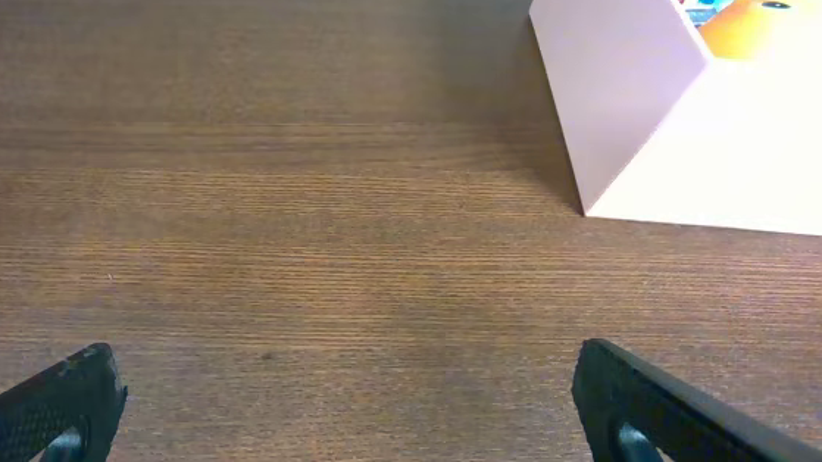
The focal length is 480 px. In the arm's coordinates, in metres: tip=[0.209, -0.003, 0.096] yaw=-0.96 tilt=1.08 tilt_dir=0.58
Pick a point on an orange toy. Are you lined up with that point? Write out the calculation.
Orange toy: pixel (768, 27)
Going straight down, the gripper lands at: (332, 452)
Error right in the picture ~ 0.173 m
Error up in the picture ~ 0.145 m
Picture right, in the arm's axes = (cos(yaw), sin(yaw)) = (cos(-0.96), sin(-0.96)) = (0.574, -0.819)
Picture up, in the arm's axes = (-sin(yaw), cos(yaw)) = (0.819, 0.574)
Move = error right * picture right + error up * picture up = 0.173 * (0.574, -0.819) + 0.145 * (0.819, 0.574) = (0.218, -0.058) m
New position = tip + move = (0.209, -0.003) + (0.218, -0.058) = (0.427, -0.061) m
Distance to move = sqrt(0.218**2 + (-0.058)**2) = 0.226 m
Lined up (within 0.02 m)? 0.226 >= 0.02, so no
